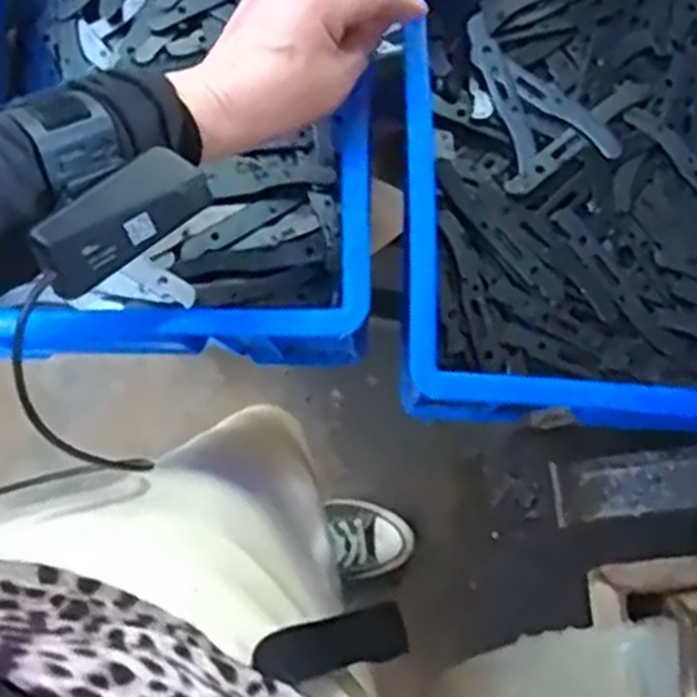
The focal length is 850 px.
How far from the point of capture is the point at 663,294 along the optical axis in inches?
22.43

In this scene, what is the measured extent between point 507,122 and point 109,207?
12.98 inches

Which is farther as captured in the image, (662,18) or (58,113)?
(662,18)

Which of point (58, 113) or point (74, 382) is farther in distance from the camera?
point (74, 382)

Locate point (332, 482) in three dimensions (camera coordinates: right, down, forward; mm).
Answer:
(-23, 188, 1237)

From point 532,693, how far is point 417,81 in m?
0.351

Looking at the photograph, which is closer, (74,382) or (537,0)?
(537,0)

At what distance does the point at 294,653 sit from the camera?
0.338 meters

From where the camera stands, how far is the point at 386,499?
1212mm

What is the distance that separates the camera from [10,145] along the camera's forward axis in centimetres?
33.2

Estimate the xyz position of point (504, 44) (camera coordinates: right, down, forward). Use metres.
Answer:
(0.111, -0.215, 0.589)

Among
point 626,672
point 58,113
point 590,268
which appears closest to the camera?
point 58,113

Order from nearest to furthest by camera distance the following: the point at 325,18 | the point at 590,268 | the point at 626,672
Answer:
1. the point at 325,18
2. the point at 626,672
3. the point at 590,268

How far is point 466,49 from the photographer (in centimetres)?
58.6

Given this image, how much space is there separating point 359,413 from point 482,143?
676 millimetres

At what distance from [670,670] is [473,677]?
0.134m

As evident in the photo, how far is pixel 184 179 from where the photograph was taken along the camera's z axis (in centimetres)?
34.4

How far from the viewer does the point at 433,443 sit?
46.99 inches

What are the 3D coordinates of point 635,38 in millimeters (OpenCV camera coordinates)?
(200, -216, 580)

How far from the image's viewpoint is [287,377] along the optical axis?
1.264 meters

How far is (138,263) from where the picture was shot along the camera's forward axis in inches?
21.68

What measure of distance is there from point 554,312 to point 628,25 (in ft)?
0.698

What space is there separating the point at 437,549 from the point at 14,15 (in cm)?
87.2
